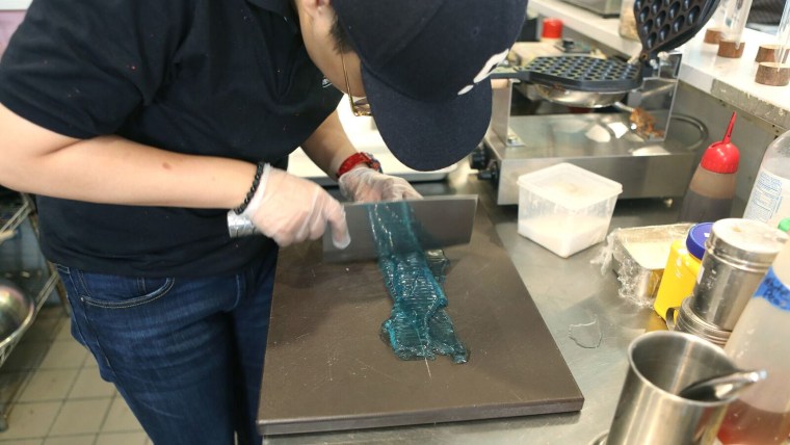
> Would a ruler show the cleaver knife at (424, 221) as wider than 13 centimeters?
No.
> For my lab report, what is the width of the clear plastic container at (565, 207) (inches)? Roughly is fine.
Maybe 6 inches.
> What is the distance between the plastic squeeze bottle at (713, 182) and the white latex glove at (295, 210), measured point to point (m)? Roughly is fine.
They're about 0.64 meters apart.
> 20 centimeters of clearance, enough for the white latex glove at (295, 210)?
Yes.
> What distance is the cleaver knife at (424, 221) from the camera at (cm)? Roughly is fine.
It's roughly 118 centimeters from the lens.
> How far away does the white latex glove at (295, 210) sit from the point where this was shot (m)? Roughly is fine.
Estimated at 1.09 meters.
